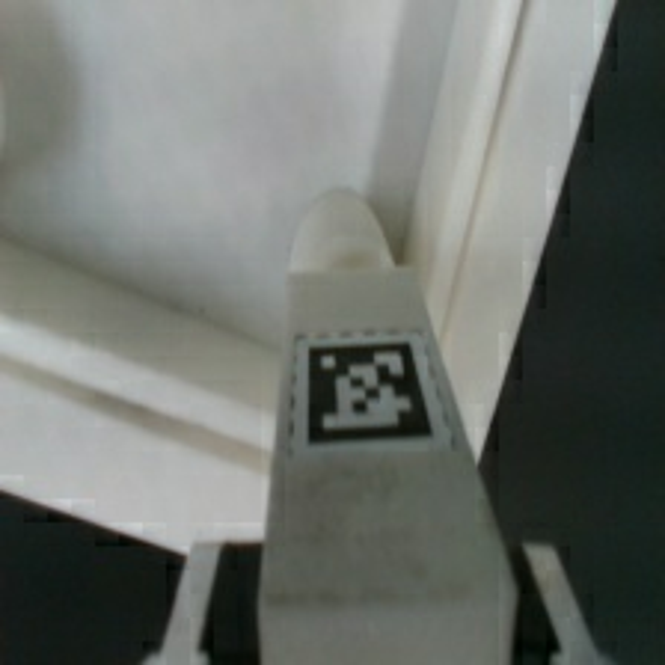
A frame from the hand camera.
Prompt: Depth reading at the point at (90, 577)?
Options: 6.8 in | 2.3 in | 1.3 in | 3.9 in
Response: 6.8 in

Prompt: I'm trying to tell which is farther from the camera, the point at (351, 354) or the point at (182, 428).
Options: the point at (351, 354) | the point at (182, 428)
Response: the point at (182, 428)

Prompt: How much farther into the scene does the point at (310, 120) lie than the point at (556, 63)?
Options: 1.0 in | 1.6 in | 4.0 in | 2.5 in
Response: 1.0 in

